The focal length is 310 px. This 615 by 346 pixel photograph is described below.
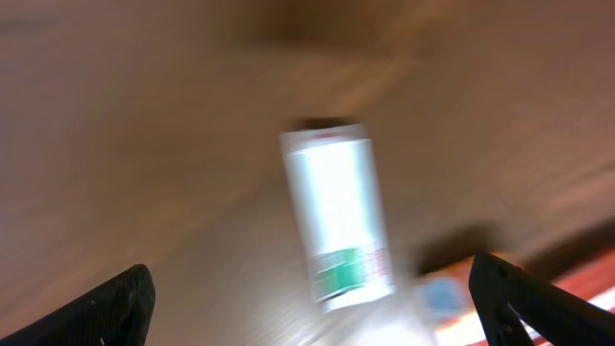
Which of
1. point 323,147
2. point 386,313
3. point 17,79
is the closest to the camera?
point 323,147

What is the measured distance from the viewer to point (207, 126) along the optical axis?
0.28 m

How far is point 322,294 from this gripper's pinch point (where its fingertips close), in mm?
195

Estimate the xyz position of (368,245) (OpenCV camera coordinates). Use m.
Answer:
(0.054, 0.062, 0.264)

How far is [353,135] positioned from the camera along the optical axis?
0.836 feet

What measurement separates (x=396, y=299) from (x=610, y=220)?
0.607ft

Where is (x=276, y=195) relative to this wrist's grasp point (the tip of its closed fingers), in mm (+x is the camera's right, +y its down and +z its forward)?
(-25, -14, 181)

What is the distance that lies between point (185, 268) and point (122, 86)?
0.584ft

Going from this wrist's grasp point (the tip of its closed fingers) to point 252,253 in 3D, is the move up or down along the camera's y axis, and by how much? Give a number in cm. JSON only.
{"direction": "down", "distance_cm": 3.8}

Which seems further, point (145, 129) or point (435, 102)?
point (145, 129)

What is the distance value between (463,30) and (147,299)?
0.945ft

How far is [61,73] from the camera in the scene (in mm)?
290

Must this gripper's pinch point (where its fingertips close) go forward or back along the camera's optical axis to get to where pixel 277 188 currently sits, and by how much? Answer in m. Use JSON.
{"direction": "forward", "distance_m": 0.181}

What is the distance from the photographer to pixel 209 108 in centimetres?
27.9

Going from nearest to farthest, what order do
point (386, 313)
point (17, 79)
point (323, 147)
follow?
point (323, 147) < point (386, 313) < point (17, 79)

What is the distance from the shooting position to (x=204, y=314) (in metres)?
0.29

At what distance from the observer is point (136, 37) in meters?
0.28

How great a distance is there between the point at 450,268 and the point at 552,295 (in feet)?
0.72

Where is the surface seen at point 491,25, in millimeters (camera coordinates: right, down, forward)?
(154, -120, 254)

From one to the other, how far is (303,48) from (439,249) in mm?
209

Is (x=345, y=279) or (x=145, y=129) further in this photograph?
(x=145, y=129)

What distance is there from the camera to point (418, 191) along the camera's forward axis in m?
0.27

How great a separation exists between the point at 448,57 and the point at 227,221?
23.7 cm

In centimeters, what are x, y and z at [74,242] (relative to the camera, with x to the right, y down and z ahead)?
(-22.1, 6.8, 29.6)

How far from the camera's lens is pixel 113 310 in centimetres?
7.5

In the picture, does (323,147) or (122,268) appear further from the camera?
(122,268)

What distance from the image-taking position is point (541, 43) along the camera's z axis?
0.25 m
